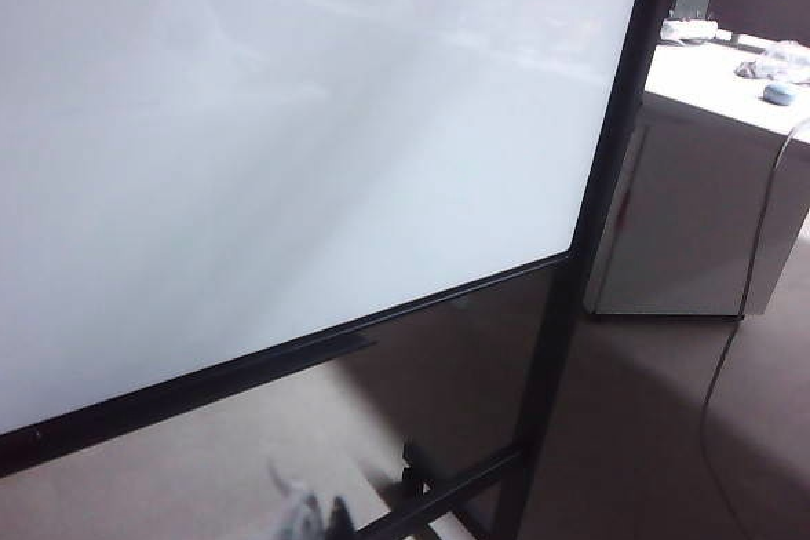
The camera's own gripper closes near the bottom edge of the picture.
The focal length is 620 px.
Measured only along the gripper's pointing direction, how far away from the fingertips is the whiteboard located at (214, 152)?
34.9 cm
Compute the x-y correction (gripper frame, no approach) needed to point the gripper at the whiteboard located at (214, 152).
left: 10.8 cm; down: 5.7 cm
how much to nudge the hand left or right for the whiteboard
left: 10.8 cm
